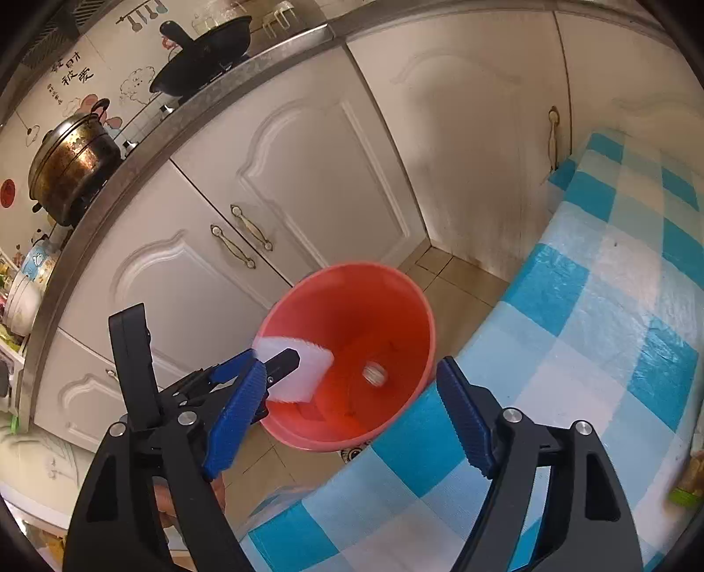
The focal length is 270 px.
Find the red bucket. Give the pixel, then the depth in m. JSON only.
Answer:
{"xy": [352, 282], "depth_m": 0.344}

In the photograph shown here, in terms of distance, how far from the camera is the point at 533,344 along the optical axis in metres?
0.124

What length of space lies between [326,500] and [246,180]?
494 millimetres

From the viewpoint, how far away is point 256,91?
36.2cm

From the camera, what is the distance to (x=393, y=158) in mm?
620

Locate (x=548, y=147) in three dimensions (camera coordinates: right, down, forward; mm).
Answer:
(302, -224, 296)

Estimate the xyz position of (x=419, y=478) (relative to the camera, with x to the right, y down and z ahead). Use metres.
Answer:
(0.033, 0.095, 0.111)

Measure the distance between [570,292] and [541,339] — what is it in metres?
0.038

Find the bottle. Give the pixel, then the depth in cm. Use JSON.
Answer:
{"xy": [375, 374], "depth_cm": 40.3}

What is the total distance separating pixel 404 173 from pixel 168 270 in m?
0.605

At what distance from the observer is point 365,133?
540 millimetres

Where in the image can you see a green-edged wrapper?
(687,489)

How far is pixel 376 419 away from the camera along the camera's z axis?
0.394 m

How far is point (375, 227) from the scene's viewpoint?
69.7 centimetres

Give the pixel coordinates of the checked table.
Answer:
(616, 308)

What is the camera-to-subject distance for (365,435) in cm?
21.3

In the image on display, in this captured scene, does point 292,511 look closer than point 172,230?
Yes

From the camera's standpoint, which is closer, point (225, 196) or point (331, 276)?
point (331, 276)

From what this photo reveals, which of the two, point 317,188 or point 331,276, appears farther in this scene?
point 317,188

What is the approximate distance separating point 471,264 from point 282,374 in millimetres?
766

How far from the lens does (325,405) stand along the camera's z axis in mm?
401
